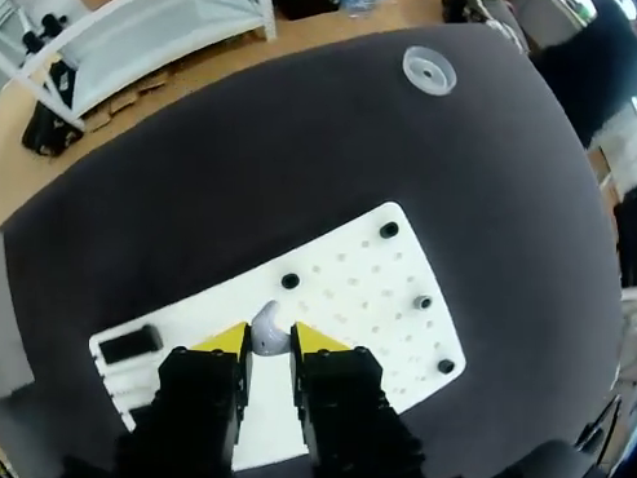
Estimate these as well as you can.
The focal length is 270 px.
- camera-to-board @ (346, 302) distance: 193 mm
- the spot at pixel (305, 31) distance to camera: 1116 mm
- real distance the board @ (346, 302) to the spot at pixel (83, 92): 1601 mm
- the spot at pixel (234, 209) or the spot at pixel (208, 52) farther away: the spot at pixel (208, 52)
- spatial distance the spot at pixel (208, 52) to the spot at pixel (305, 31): 514 mm
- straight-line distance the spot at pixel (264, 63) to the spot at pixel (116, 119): 1273 mm
